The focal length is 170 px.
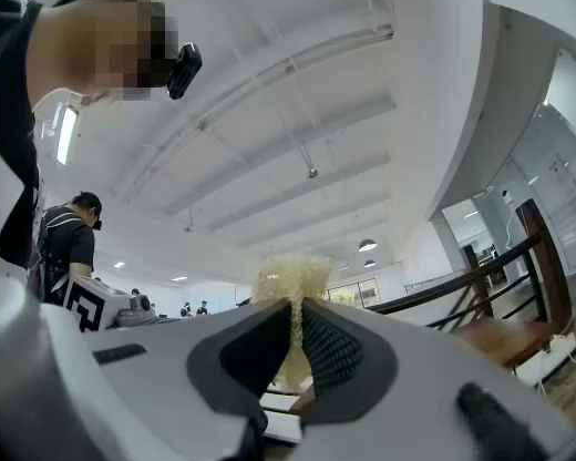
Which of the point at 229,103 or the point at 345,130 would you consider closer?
the point at 229,103

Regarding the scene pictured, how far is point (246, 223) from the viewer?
546.6 cm

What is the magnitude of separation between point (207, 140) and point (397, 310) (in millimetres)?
3479

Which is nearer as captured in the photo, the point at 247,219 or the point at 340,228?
the point at 247,219

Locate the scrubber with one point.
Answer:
(290, 279)

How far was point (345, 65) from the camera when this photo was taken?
1659mm

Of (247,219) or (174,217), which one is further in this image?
(247,219)

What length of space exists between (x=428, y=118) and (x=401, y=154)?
4.785 ft

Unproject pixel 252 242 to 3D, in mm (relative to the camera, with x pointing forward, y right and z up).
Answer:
(6599, -1436, -472)

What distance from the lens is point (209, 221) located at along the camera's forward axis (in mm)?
5140

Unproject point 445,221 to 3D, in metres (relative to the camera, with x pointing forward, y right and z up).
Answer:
(2.882, 3.573, 0.151)

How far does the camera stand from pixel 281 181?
395.7 centimetres

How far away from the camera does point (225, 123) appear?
2.384 metres

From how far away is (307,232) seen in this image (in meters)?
6.238

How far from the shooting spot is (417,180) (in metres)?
2.608

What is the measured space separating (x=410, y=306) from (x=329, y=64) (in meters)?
2.940

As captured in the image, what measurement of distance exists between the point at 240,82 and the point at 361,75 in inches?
70.77

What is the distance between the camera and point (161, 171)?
2925 mm
